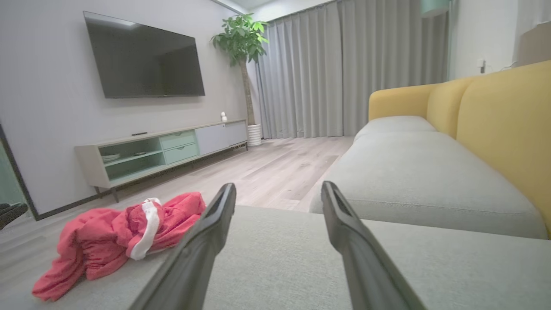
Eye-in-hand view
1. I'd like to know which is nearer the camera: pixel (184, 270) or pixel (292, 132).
Pixel (184, 270).
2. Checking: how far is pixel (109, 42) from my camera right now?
1.86 m.
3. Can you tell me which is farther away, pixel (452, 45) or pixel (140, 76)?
Pixel (452, 45).
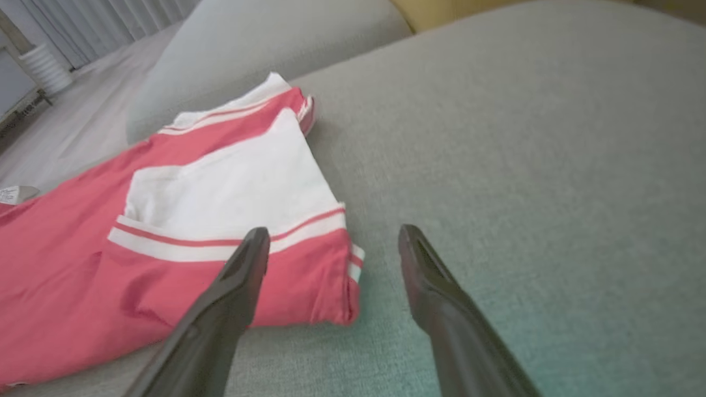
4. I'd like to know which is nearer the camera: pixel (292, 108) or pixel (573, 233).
Pixel (573, 233).
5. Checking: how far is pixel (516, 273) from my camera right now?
0.14 m.
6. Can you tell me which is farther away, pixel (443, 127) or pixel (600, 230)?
Pixel (443, 127).
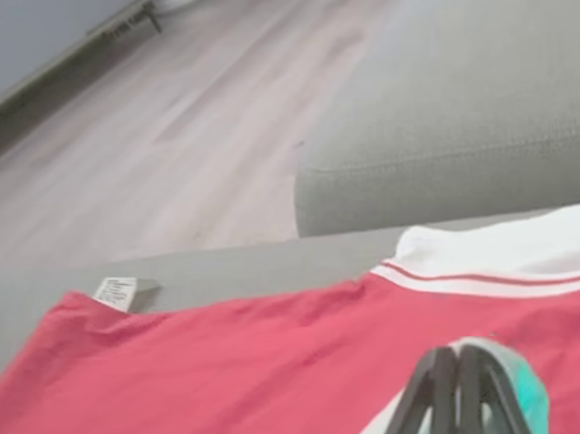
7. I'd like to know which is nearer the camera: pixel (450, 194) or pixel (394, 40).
Pixel (450, 194).
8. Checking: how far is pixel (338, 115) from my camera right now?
0.73 m.
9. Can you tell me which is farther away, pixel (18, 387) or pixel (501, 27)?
Pixel (501, 27).
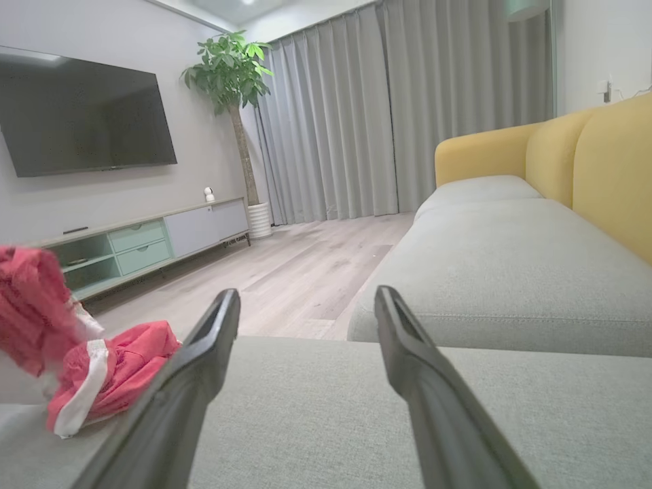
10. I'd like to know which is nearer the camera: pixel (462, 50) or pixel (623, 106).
Pixel (623, 106).
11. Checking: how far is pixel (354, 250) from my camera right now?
2.52 m.
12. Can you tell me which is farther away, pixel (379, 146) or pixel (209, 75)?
Pixel (379, 146).
